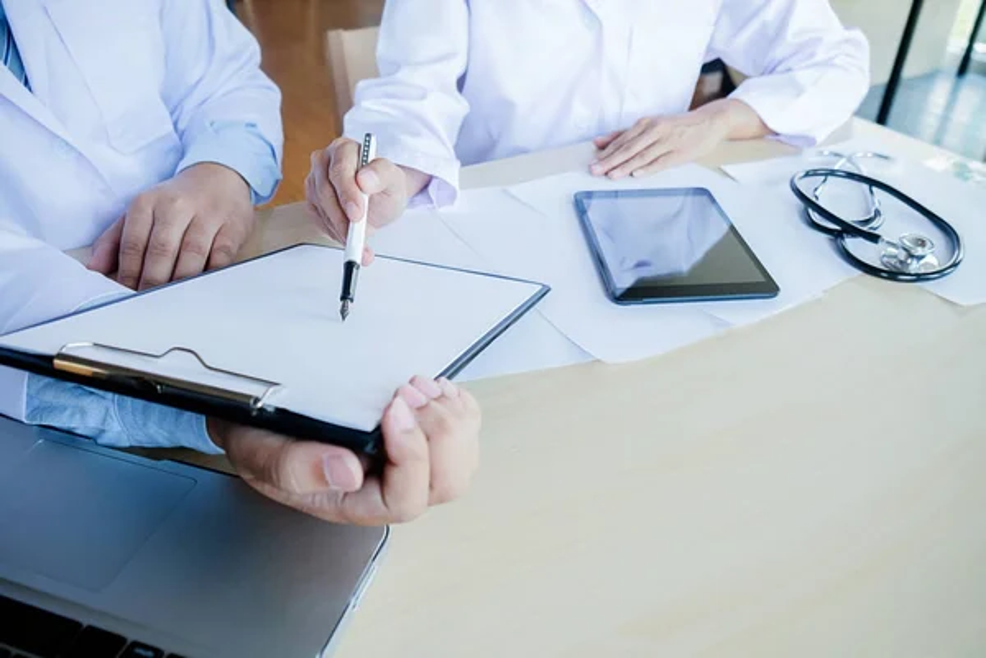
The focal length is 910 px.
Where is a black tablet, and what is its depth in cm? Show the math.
Pixel: (669, 247)
Edge pixels: (579, 217), (776, 283)
Size in pixels = sqrt((776 - 579)**2 + (283 - 217)**2) = 208 px
Physical size ~ 17.5 cm
Distance = focal length * physical size / size in pixels = 910 * 17.5 / 208 = 76.6 cm
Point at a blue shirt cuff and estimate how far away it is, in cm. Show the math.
Pixel: (114, 417)
Edge pixels: (28, 398), (221, 451)
Size in pixels = sqrt((221 - 28)**2 + (451 - 398)**2) = 200 px
Physical size ~ 12.8 cm
Distance = focal length * physical size / size in pixels = 910 * 12.8 / 200 = 58.2 cm
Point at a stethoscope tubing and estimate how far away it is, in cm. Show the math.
Pixel: (871, 236)
Edge pixels: (791, 185), (958, 265)
Size in pixels = sqrt((958 - 791)**2 + (265 - 185)**2) = 185 px
Physical size ~ 16.4 cm
Distance = focal length * physical size / size in pixels = 910 * 16.4 / 185 = 80.7 cm
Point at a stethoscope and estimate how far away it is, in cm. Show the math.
Pixel: (893, 254)
Edge pixels: (799, 173), (949, 273)
Size in pixels = sqrt((949 - 799)**2 + (273 - 173)**2) = 180 px
Physical size ~ 15.5 cm
Distance = focal length * physical size / size in pixels = 910 * 15.5 / 180 = 78.4 cm
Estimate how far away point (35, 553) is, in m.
0.523
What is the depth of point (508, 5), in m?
0.959
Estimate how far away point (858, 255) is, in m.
0.781
